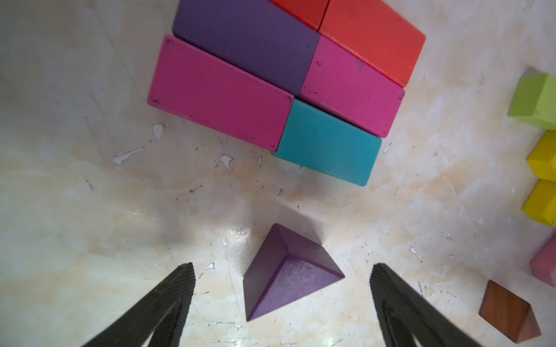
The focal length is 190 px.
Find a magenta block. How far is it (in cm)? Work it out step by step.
Position in the image: (201, 89)
Edges: (207, 126), (231, 65)
Size in pixels = √((231 − 207)² + (126 − 65)²) = 66 px
Actual size ≈ 2.8 cm
Depth = focal length × actual size / size in pixels = 190 × 2.8 / 66 = 8.1 cm
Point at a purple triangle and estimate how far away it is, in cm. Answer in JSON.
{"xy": [292, 268], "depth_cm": 10.0}
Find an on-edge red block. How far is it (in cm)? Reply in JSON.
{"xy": [363, 25], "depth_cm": 9.9}
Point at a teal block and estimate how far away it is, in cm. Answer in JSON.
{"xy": [323, 143], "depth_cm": 10.6}
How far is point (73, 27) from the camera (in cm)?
8.1
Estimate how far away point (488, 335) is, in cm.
22.6
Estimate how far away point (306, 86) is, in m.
0.097
